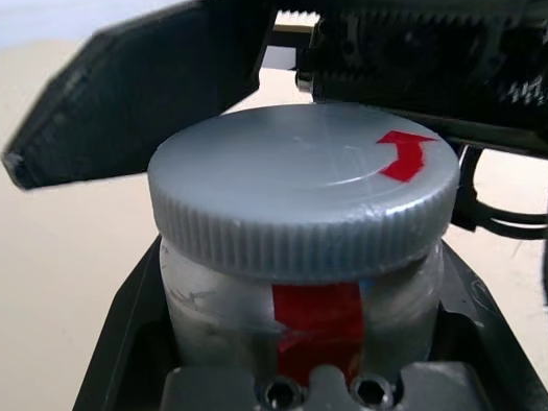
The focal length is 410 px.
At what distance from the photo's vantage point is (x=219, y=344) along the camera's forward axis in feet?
0.248

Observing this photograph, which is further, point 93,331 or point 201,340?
point 93,331

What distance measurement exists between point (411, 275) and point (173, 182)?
4.6cm

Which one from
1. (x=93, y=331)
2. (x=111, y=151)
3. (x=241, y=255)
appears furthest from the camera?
(x=93, y=331)

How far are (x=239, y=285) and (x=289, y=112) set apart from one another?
4.9 cm

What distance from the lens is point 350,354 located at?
0.073 metres

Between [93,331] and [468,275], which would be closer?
[468,275]

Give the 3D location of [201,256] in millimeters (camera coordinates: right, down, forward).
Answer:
(-12, 9, 70)

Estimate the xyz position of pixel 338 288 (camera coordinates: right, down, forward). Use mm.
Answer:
(11, 14, 69)

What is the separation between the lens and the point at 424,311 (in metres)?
0.079

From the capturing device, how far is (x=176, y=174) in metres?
0.075

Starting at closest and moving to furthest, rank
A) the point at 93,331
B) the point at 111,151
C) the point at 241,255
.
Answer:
the point at 241,255, the point at 111,151, the point at 93,331

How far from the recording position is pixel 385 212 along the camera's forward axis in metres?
0.064

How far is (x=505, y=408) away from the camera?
67 millimetres

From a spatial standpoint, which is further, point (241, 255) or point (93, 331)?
point (93, 331)

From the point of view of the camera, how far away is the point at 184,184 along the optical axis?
7.2cm

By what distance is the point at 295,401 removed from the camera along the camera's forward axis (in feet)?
0.198

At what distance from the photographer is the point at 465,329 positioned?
81 millimetres

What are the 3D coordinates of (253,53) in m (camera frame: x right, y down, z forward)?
(-0.006, -0.044, 0.119)

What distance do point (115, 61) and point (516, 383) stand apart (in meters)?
0.094

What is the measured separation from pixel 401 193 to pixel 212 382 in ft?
0.138

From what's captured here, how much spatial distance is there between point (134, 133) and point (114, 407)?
0.058m
